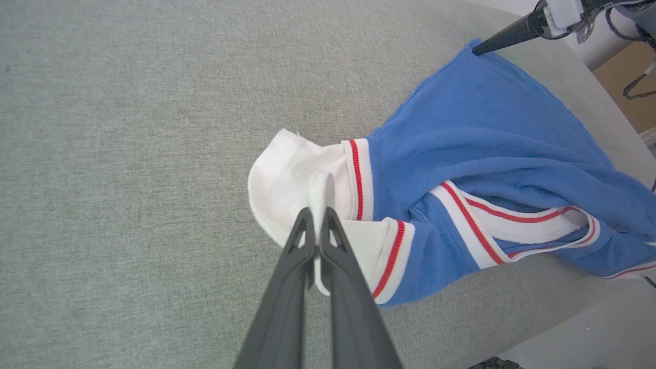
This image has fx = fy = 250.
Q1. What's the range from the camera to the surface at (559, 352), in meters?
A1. 0.544

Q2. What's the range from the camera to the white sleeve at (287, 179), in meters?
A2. 0.146

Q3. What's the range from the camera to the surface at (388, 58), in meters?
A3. 0.253

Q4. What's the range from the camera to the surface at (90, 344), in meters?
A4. 0.124

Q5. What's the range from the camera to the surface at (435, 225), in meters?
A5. 0.172

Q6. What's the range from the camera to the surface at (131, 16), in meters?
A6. 0.203

